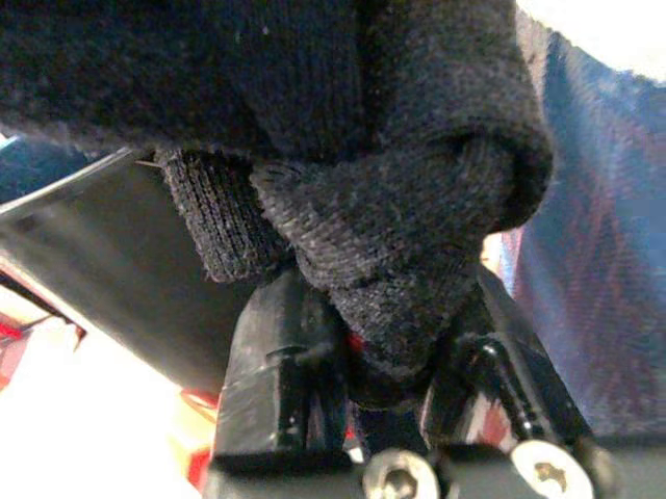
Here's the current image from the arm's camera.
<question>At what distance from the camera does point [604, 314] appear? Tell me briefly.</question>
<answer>Maybe 19.7 cm.</answer>
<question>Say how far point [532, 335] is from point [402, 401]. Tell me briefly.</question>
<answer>My estimate is 2.4 cm.</answer>
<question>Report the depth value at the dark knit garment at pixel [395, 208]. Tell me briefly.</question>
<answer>Around 5.2 cm.</answer>
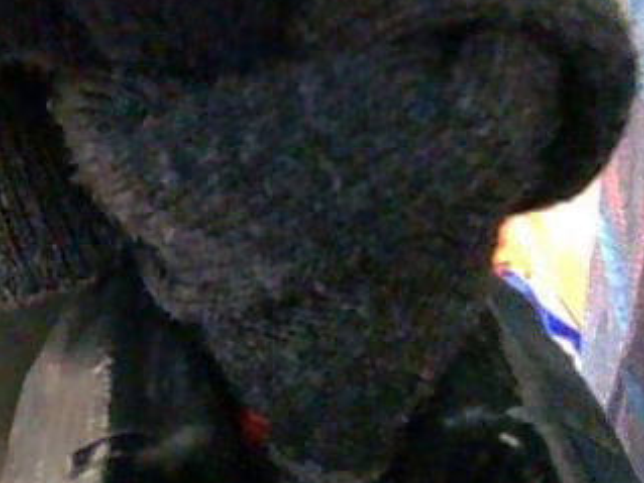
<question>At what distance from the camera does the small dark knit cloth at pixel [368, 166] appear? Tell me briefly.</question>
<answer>Maybe 5.4 cm.</answer>
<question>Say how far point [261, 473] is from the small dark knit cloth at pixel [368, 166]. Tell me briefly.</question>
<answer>My estimate is 2.8 cm.</answer>
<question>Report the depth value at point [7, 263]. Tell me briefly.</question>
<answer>Around 7.1 cm.</answer>
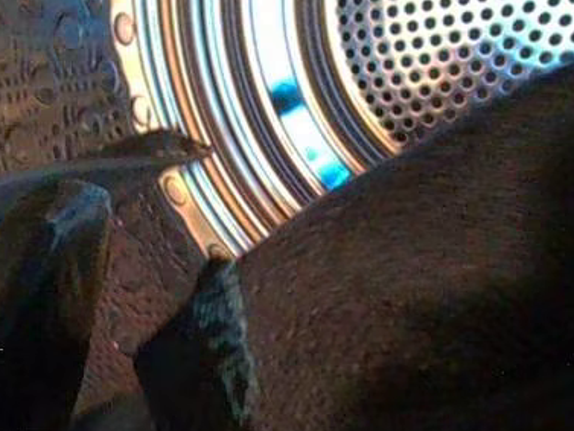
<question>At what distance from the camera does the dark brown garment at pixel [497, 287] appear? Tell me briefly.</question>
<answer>Maybe 8.3 cm.</answer>
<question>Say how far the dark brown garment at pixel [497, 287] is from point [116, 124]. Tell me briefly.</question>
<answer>My estimate is 40.3 cm.</answer>
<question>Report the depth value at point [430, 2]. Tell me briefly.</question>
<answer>Around 46.0 cm.</answer>
